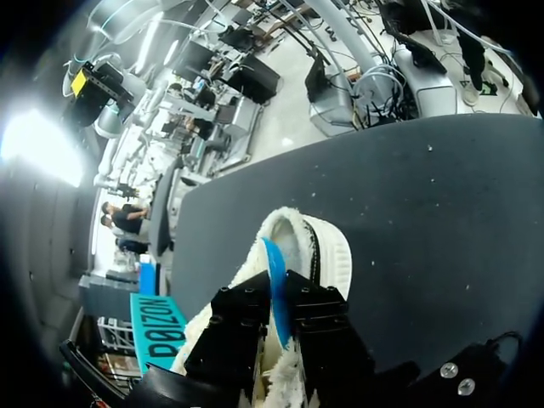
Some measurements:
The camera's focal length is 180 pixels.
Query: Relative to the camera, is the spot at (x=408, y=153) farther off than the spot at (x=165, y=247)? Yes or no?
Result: No
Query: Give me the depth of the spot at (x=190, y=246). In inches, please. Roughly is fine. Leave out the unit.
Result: 16
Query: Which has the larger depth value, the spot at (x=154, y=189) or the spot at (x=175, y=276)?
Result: spot at (x=154, y=189)
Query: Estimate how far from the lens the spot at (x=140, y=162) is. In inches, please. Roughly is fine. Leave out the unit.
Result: 88
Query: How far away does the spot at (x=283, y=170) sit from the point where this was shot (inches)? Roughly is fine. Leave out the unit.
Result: 9
